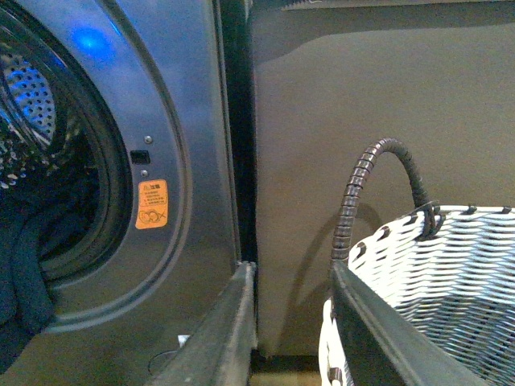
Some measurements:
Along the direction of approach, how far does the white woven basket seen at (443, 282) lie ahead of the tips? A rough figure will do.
Around 182 millimetres.
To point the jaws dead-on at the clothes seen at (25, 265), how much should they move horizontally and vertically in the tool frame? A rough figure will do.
Left 302 millimetres / down 206 millimetres.
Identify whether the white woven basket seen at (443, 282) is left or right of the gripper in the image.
Right.
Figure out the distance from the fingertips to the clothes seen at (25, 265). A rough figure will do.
Around 429 millimetres.
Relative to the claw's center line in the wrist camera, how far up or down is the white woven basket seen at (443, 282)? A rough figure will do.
Down 189 millimetres.
